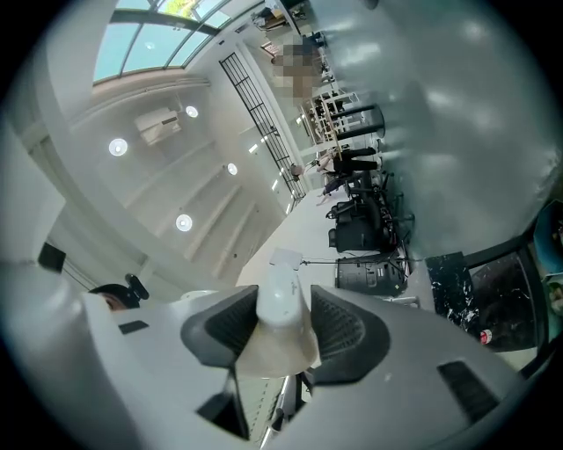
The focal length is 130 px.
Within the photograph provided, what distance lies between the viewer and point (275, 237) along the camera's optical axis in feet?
13.49

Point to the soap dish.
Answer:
(280, 303)

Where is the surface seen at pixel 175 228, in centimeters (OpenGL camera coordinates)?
(-405.9, -26.0, -427.0)

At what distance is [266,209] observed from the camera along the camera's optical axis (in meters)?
8.98

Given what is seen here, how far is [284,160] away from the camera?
21.870 feet

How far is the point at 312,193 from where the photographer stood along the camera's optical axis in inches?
201.85

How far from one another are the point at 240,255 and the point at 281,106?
302.58 inches

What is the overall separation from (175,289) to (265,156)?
274.84 inches

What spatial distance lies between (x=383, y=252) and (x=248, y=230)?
23.198 feet

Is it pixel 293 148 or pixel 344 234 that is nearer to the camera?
pixel 344 234

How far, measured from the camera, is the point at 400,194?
1466mm

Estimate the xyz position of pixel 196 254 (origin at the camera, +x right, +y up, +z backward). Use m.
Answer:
(-3.627, -1.380, -5.004)

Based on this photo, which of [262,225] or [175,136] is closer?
[175,136]

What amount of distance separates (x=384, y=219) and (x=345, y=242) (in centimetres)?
73.4

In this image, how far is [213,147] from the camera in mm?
5798

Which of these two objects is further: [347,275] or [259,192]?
[259,192]

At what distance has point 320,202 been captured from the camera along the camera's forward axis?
4.26 meters

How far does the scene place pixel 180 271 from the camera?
1.31 metres
